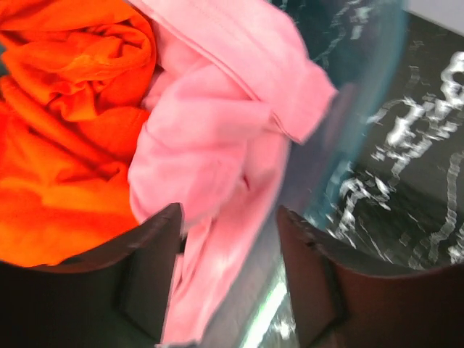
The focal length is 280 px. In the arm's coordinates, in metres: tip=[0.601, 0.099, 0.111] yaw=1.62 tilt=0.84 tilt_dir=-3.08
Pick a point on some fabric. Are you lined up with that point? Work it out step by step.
Fabric: at (80, 58)
Going straight down, the gripper lands at: (231, 203)
Gap right in the picture ≈ -0.085 m
Gap up in the picture ≈ 0.085 m
Picture right, in the arm's axes = (cos(yaw), sin(yaw)) = (cos(1.62), sin(1.62)) = (-0.049, 0.999)
Picture up, in the arm's axes = (-sin(yaw), cos(yaw)) = (-0.999, -0.049)
Move = gap right × picture right + gap up × picture up = -0.085 × (-0.049, 0.999) + 0.085 × (-0.999, -0.049) = (-0.081, -0.089) m
Goal = tip + move = (0.601, 0.099) + (-0.081, -0.089) = (0.520, 0.010) m
Distance to move = √((-0.081)² + (-0.089)²) = 0.120 m
Lined up (within 0.02 m)? 0.120 ≥ 0.02, so no
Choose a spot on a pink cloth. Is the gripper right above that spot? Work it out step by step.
Pink cloth: at (237, 90)
Going straight down, the gripper lands at: (231, 203)
Gap right in the picture ≈ 0.003 m
Gap up in the picture ≈ 0.069 m
Picture right, in the arm's axes = (cos(yaw), sin(yaw)) = (cos(1.62), sin(1.62)) = (-0.049, 0.999)
Picture up, in the arm's axes = (-sin(yaw), cos(yaw)) = (-0.999, -0.049)
Move = gap right × picture right + gap up × picture up = 0.003 × (-0.049, 0.999) + 0.069 × (-0.999, -0.049) = (-0.069, 0.000) m
Goal = tip + move = (0.601, 0.099) + (-0.069, 0.000) = (0.532, 0.099) m
Distance to move = √((-0.069)² + 0.000²) = 0.069 m
Lined up (within 0.02 m)? 0.069 ≥ 0.02, so no
